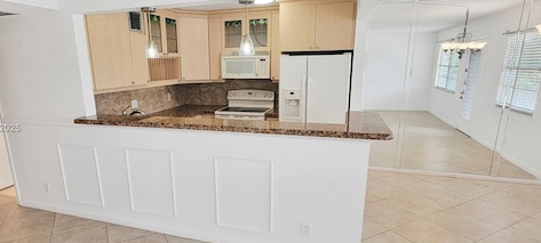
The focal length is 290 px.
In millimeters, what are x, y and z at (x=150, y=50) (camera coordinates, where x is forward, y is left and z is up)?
(2930, 1252, 734)

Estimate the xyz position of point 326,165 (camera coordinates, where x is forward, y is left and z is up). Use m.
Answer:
(2.07, -0.38, -0.31)

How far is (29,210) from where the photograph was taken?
2.84 metres

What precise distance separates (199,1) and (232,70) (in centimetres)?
208

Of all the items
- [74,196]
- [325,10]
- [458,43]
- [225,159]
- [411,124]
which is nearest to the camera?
[225,159]

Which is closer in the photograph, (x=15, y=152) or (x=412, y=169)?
(x=15, y=152)

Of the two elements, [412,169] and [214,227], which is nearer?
[214,227]

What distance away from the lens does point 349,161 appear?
6.65 feet

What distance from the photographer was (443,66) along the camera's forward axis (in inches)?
241

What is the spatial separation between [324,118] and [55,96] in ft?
9.26

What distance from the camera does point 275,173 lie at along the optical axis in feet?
7.09

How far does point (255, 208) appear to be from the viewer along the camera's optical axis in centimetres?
227

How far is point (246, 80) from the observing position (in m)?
4.63

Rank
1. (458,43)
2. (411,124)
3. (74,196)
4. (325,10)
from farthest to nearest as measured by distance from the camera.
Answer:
(411,124), (458,43), (325,10), (74,196)

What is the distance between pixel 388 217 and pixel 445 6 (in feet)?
10.1

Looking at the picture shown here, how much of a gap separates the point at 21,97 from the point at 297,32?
302cm

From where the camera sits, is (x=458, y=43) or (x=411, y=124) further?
(x=411, y=124)

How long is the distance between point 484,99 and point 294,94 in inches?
135

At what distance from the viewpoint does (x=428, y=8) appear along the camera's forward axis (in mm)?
4342

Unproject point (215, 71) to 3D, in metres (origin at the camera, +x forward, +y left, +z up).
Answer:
(4.35, 0.84, 0.75)

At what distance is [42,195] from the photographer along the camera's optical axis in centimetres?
281

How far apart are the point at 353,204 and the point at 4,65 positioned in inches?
131

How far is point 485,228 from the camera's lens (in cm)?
290
